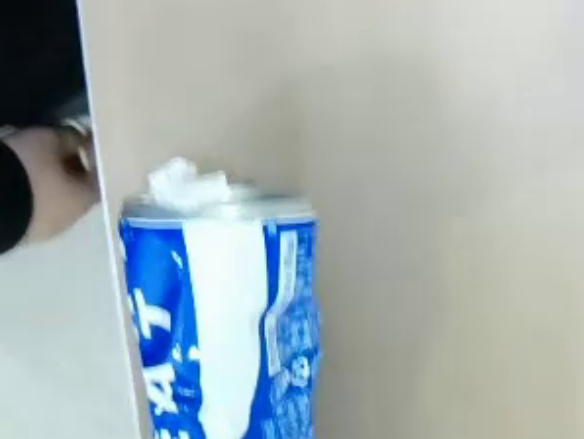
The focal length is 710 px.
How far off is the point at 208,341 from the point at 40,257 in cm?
109.0

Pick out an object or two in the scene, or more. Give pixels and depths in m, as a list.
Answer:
- blue can (226, 410): 0.164 m

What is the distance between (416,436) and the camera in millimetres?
207

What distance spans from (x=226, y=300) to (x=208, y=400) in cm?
2.5

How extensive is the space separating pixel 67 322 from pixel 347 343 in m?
1.058

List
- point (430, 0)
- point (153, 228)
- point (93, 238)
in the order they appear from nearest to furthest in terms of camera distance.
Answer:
point (153, 228)
point (430, 0)
point (93, 238)

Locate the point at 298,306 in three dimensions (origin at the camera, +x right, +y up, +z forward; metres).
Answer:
(0.002, -0.021, 0.168)

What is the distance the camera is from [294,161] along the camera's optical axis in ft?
0.657

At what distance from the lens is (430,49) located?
0.621ft

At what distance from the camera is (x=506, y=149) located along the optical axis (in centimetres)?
19.0

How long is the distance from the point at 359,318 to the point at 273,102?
6.6 cm

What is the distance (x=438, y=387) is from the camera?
203mm

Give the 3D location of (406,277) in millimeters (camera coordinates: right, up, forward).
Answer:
(33, -16, 200)

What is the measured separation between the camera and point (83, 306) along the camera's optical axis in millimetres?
1165

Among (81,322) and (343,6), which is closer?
(343,6)

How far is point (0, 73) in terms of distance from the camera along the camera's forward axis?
0.302 metres

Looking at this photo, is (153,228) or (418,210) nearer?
(153,228)

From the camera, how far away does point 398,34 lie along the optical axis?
19.0 centimetres
